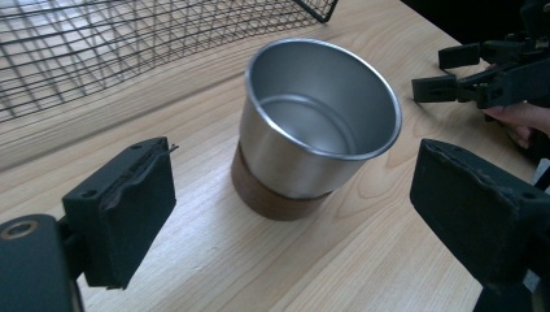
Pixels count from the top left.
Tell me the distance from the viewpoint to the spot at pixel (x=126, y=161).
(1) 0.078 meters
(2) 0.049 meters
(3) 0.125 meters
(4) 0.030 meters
(1) 0.078 meters
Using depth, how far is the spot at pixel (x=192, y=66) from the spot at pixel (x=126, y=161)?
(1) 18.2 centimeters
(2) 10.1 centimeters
(1) 18.2 centimeters
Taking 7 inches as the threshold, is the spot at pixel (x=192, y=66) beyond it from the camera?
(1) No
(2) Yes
(2) Yes
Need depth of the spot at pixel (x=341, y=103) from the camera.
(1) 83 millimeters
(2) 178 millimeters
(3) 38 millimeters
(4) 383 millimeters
(2) 178 millimeters
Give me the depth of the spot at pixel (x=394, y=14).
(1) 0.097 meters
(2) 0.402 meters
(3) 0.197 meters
(2) 0.402 meters
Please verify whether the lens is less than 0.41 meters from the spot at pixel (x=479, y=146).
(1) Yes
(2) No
(1) Yes
